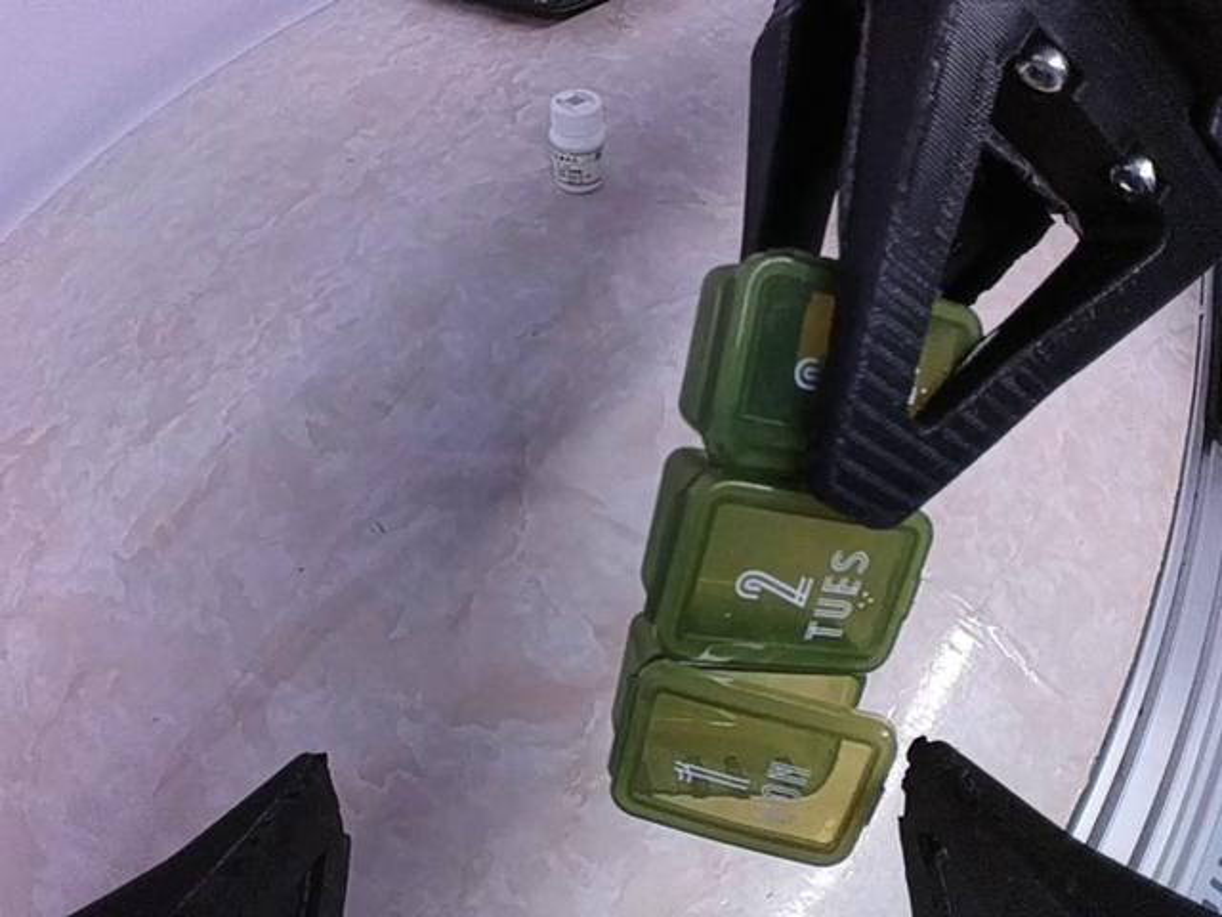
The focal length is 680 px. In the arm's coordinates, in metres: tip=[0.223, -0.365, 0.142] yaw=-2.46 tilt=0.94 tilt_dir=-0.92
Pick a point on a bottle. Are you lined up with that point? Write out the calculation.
Bottle: at (579, 128)
Spot straight below the gripper: (621, 793)
Offset right in the image ≈ -0.011 m
Offset up in the image ≈ 0.285 m
Image right, in the arm's axes = (cos(yaw), sin(yaw)) = (cos(-2.46), sin(-2.46)) = (-0.777, -0.630)
Image up, in the arm's axes = (-sin(yaw), cos(yaw)) = (0.630, -0.777)
Move = offset right × image right + offset up × image up = -0.011 × (-0.777, -0.630) + 0.285 × (0.630, -0.777) = (0.188, -0.215) m
New position = tip + move = (0.223, -0.365) + (0.188, -0.215) = (0.411, -0.580) m
Length of the move = √(0.188² + (-0.215)²) = 0.286 m
Lined up (within 0.02 m)? 0.286 ≥ 0.02, so no
